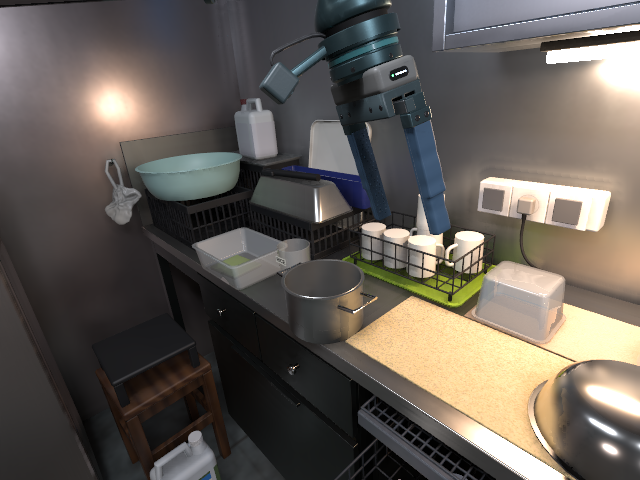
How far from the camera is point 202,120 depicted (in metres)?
1.719

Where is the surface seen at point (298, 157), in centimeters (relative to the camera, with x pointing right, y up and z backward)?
(-9.2, 35.2, -155.9)

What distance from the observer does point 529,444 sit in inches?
21.57

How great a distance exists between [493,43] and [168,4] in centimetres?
141.6

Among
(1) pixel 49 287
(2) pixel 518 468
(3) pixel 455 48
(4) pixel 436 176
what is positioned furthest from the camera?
(1) pixel 49 287

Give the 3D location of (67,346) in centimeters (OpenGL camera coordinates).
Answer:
(-108.1, -45.6, -156.4)

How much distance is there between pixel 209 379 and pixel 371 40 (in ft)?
4.252

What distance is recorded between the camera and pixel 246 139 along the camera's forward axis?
5.177 ft

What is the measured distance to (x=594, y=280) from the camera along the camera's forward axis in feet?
2.980

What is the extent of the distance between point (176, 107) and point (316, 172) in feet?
2.422

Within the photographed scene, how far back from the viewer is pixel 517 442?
55.2 centimetres

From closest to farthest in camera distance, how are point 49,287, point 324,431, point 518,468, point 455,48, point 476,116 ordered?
point 518,468, point 455,48, point 324,431, point 476,116, point 49,287

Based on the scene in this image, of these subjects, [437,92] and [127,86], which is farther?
[127,86]

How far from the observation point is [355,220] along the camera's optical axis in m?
1.378

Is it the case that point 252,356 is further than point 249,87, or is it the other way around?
point 249,87

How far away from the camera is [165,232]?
5.037ft

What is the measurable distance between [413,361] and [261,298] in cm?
44.7

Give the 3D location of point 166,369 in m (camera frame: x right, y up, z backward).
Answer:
(-0.539, -0.455, -1.284)

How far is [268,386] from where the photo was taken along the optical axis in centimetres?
110.6

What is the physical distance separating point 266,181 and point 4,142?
36.04 inches

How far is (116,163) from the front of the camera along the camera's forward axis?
1491mm

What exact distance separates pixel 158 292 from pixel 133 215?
15.75 inches

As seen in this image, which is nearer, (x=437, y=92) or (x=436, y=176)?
(x=436, y=176)
